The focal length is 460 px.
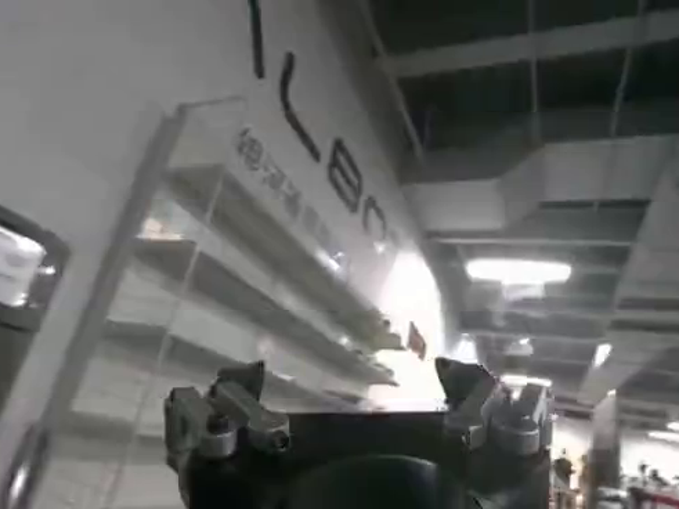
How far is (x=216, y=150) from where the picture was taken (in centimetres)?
198.6

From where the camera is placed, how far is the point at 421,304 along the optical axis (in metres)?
6.12

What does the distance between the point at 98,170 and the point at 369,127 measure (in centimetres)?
291.8

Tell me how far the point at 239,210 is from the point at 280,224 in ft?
0.67

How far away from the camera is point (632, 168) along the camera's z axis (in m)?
4.96

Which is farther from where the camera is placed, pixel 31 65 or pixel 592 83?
pixel 592 83

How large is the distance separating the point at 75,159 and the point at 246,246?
992mm

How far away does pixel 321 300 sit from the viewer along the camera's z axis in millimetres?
3186

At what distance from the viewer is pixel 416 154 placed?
531.5 centimetres

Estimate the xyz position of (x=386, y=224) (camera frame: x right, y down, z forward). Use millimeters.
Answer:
(480, -302, 4723)

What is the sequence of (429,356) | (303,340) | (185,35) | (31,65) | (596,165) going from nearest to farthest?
(31,65) → (185,35) → (303,340) → (596,165) → (429,356)

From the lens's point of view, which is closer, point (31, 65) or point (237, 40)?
point (31, 65)

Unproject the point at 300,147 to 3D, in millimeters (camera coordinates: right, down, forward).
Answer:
(-259, -711, 3063)

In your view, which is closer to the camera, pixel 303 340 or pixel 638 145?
pixel 303 340

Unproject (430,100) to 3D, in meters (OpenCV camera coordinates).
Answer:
(1.024, -1.729, 5.189)

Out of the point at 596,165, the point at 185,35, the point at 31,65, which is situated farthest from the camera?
the point at 596,165

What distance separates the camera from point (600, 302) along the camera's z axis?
7662 millimetres

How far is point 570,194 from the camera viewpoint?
18.478 ft

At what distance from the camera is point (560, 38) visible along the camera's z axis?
11.939 feet

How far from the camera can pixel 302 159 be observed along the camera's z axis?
10.125 feet

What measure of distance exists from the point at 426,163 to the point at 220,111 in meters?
3.65

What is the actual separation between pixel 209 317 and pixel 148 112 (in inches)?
38.48

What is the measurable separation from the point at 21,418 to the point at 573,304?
8151 millimetres
